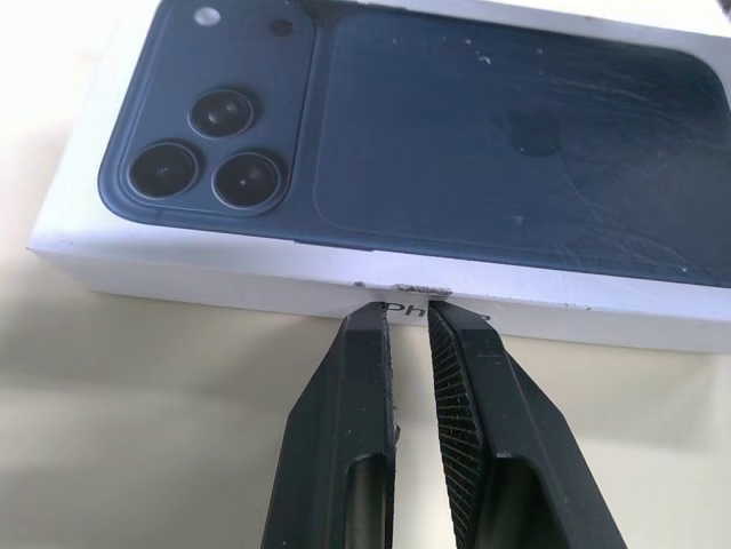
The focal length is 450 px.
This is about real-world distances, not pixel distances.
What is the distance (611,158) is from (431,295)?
0.196ft

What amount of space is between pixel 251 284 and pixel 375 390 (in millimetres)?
42

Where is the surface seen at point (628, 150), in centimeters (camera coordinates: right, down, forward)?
(6.6, -3.2, 11.2)

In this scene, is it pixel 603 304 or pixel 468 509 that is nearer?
pixel 468 509

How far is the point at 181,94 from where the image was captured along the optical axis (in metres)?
0.104

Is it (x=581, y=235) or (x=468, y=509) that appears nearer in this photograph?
(x=468, y=509)

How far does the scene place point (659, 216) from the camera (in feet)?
0.342

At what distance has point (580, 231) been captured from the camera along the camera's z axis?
100 millimetres

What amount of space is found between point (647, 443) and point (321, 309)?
9.1cm

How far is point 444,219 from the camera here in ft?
0.320

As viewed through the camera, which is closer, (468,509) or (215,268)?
(468,509)

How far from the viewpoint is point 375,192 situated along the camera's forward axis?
0.323ft

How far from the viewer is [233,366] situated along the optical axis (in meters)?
0.110

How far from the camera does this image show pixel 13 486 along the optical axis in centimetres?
9.4

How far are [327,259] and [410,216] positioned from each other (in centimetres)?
2.0

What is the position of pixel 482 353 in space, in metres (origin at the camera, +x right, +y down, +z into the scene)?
(0.018, 0.012, 0.071)

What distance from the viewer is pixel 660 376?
0.122m

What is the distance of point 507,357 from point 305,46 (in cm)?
9.0

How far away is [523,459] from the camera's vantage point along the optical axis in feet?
0.189

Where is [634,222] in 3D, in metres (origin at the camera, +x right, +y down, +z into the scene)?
(0.062, -0.012, 0.103)

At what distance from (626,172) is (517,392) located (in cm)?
7.3
